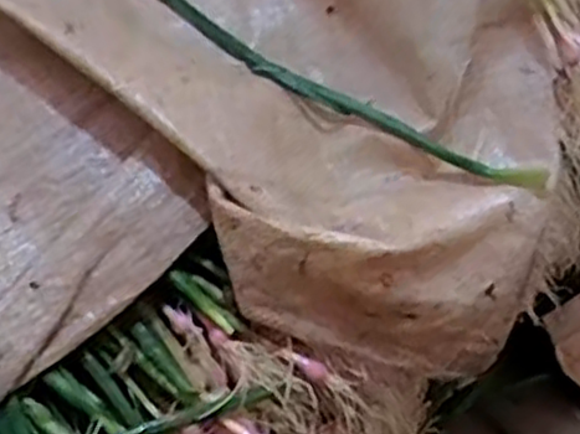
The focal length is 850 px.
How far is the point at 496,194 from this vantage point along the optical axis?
1.578ft

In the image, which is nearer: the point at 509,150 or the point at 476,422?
the point at 509,150

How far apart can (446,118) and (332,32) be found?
0.095 m

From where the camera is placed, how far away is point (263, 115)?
1.643ft

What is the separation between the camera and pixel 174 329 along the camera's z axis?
1.624ft

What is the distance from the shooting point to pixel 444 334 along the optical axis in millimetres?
480

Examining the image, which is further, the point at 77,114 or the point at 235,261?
the point at 77,114

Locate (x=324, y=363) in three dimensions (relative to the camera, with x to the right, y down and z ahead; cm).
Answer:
(2.0, 8.5, 49.3)

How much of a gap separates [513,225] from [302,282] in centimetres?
12.5

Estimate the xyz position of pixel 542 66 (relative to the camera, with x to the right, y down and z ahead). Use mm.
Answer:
(150, -90, 500)

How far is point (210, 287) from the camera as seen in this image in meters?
0.503

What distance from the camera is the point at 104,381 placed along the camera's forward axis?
472 millimetres

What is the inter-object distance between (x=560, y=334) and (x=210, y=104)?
0.419m

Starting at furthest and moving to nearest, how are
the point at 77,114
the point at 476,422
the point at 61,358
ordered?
the point at 476,422
the point at 77,114
the point at 61,358

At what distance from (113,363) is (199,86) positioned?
165mm

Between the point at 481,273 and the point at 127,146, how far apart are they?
8.65 inches

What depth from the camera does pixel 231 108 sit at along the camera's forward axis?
0.492 metres

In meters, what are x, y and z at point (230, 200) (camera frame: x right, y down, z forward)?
(-0.033, -0.009, 0.467)

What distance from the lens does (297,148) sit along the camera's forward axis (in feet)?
1.659

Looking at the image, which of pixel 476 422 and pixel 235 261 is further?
pixel 476 422

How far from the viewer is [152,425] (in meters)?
0.465

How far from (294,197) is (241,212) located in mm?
40

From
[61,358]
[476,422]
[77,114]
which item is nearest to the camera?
[61,358]
